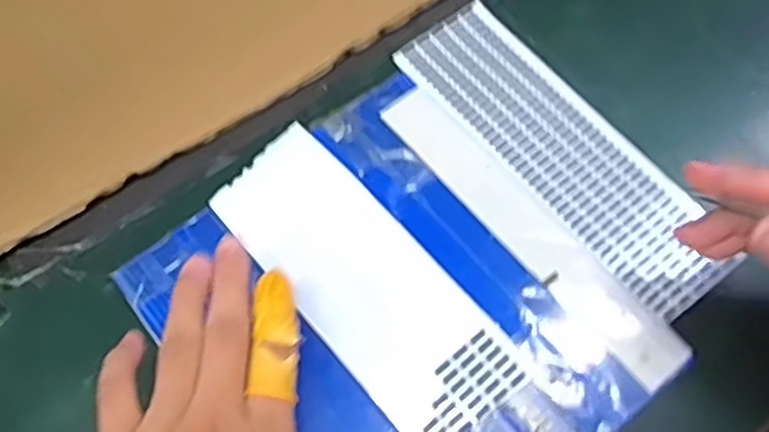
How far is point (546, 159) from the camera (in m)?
0.392
